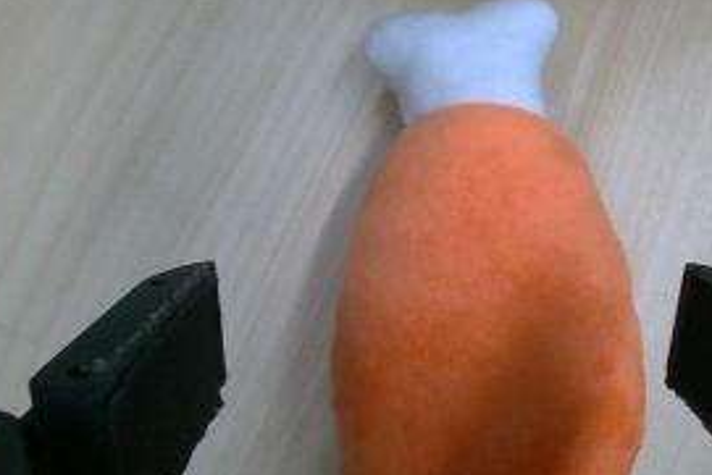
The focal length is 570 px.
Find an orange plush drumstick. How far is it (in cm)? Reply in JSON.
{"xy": [489, 337], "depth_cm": 12.1}
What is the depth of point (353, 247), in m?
0.143
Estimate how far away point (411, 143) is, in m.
0.146
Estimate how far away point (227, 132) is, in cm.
18.0
